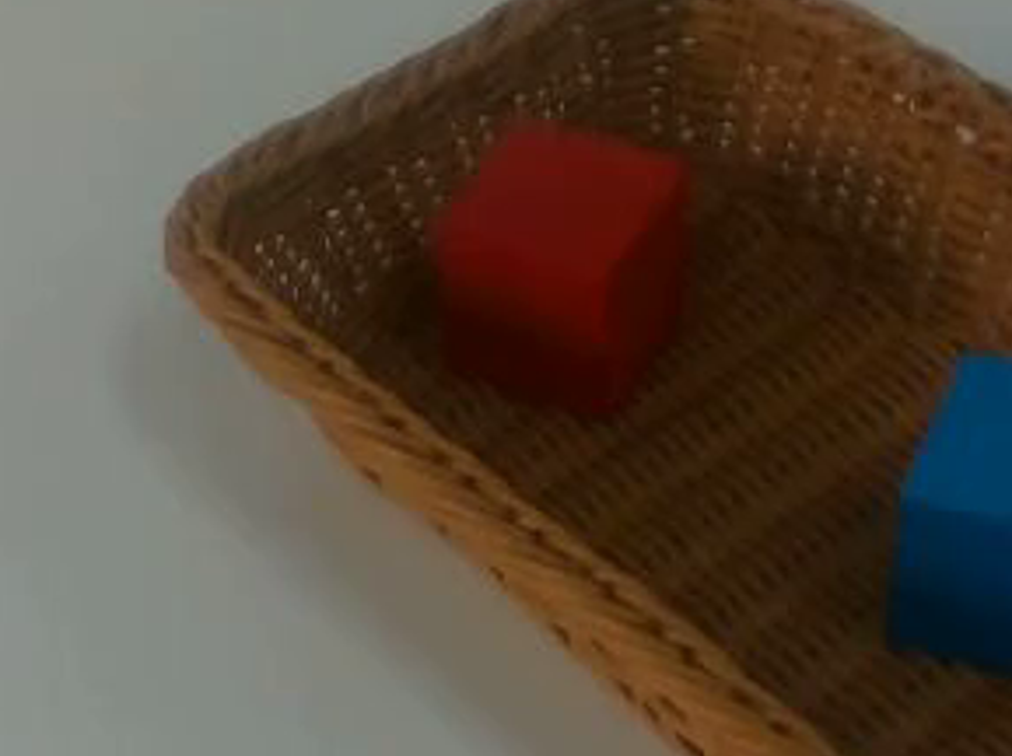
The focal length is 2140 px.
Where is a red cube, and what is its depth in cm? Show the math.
Pixel: (562, 246)
Edge pixels: (523, 398), (592, 134)
Size in pixels = √((592 - 523)² + (398 - 134)²) = 273 px
Actual size ≈ 6.9 cm
Depth = focal length · actual size / size in pixels = 2140 · 6.9 / 273 = 54.1 cm
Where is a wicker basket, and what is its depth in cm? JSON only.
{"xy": [894, 218], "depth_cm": 57.4}
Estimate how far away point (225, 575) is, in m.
0.543
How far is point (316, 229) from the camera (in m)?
0.562
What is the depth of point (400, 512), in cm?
55.4
